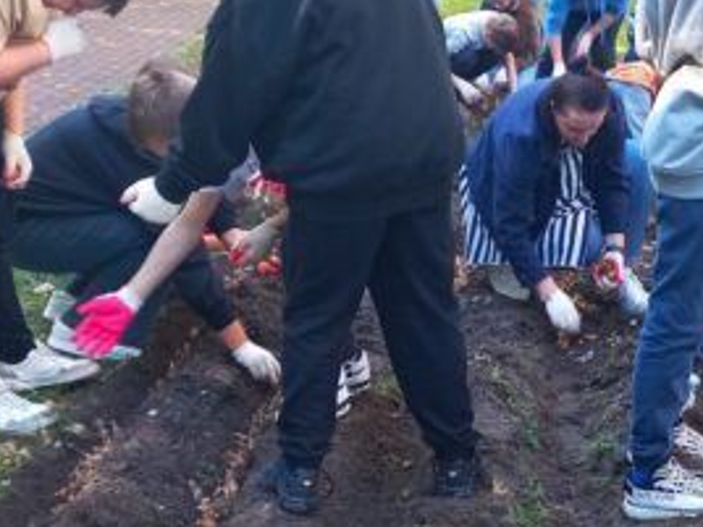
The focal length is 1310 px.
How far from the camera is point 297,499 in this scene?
3.98 m

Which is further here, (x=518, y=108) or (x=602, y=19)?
(x=602, y=19)

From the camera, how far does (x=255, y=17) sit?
3.40m

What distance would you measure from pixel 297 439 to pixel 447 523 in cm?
52

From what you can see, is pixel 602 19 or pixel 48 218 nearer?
pixel 48 218

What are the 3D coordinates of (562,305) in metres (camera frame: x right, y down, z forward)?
(0.91, 0.18, 5.58)

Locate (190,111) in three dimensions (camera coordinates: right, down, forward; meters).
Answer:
(-0.42, -0.40, 3.58)

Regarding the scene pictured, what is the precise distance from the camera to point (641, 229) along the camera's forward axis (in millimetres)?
6114

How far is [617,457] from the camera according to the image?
4.46 metres

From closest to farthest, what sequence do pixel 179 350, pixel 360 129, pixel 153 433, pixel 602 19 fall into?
pixel 360 129 → pixel 153 433 → pixel 179 350 → pixel 602 19

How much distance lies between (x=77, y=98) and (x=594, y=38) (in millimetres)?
3638

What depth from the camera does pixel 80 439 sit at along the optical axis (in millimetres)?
4644

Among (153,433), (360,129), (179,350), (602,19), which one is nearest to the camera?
(360,129)

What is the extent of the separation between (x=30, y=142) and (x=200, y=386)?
1.24 m

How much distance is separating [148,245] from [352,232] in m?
1.70

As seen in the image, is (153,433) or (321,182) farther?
(153,433)

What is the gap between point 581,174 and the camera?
5.82 metres

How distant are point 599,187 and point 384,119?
255cm

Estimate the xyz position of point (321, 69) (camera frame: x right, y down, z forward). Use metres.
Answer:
(-0.07, -0.50, 3.45)

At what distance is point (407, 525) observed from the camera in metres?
4.03

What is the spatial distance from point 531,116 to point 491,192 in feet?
1.36

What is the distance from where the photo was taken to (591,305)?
5927 mm

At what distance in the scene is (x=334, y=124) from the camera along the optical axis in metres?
3.46
